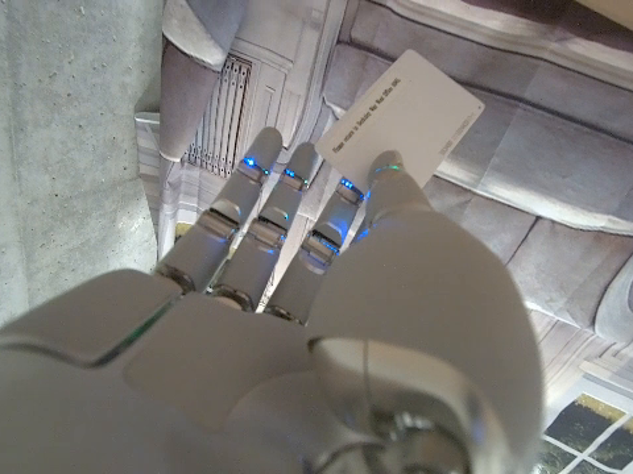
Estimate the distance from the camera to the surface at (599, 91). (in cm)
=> 36.7 centimetres
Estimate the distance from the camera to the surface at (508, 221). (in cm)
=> 43.2 centimetres
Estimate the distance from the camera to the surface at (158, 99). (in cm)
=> 62.0 centimetres
